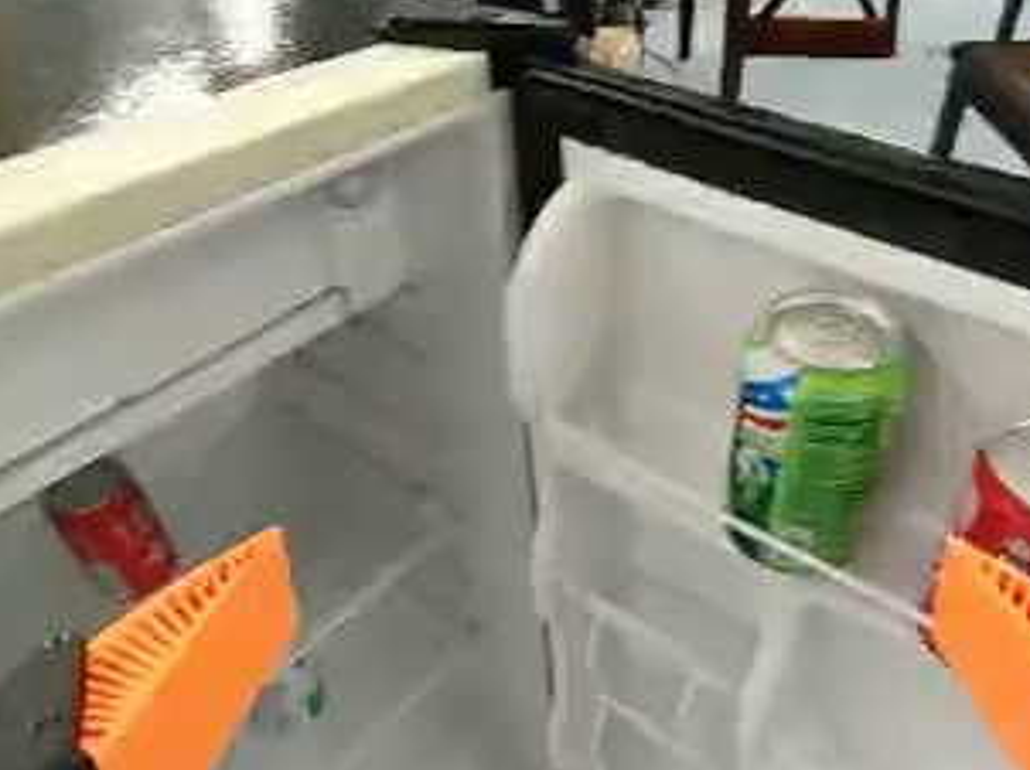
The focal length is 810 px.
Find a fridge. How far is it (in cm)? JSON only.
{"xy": [390, 304], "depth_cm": 55.8}
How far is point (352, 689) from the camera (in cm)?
72.7
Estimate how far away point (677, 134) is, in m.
0.348
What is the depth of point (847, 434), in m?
0.302
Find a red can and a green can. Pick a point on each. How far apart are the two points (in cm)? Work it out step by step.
Red can: pixel (100, 509), depth ~ 55.8 cm
Green can: pixel (820, 356), depth ~ 29.8 cm
Difference across the image ~ 44.5 cm
Depth difference = 55.8 - 29.8 = 26.0 cm
Distance = sqrt(difference across the image**2 + depth difference**2) = sqrt(44.5**2 + 26.0**2) = 51.5 cm
